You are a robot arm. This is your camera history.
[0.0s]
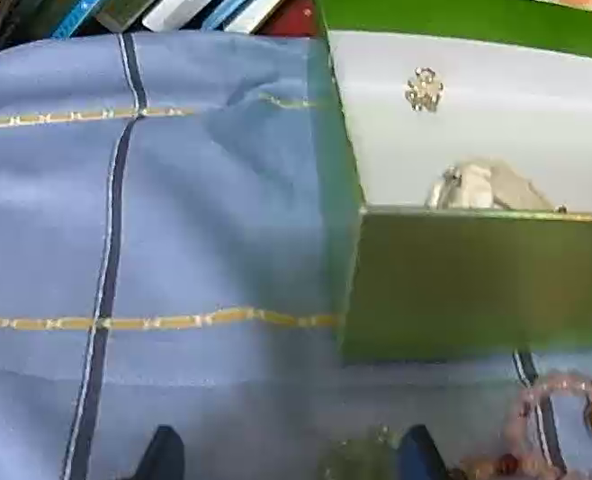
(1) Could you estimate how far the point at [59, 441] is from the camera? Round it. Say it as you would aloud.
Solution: Seventeen centimetres.
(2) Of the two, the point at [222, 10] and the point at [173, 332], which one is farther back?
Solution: The point at [222, 10].
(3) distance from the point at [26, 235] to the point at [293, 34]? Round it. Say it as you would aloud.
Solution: Nineteen centimetres.
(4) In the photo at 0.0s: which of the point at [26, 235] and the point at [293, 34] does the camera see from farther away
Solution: The point at [293, 34].
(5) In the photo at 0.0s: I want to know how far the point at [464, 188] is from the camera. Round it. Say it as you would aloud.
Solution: Twenty-one centimetres.
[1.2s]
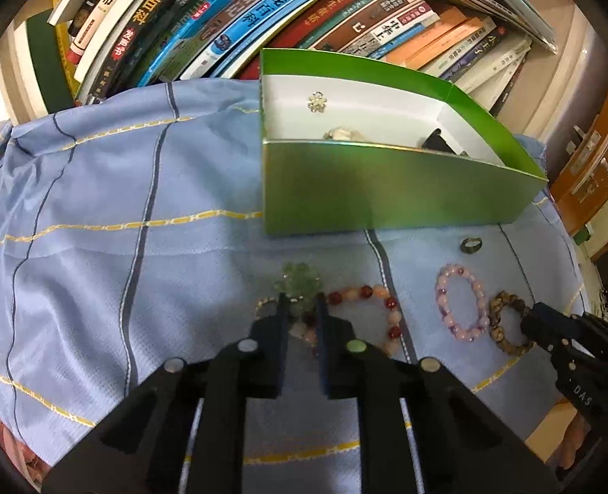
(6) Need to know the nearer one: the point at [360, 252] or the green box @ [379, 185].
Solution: The green box @ [379, 185].
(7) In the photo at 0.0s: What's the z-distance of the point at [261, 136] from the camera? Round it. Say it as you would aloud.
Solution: Twenty-nine centimetres.
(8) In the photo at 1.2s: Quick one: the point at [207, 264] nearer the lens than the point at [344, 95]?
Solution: Yes.
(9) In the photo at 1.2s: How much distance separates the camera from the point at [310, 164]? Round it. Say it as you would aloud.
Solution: Eleven centimetres.
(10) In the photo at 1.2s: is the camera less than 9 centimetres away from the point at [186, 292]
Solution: No.
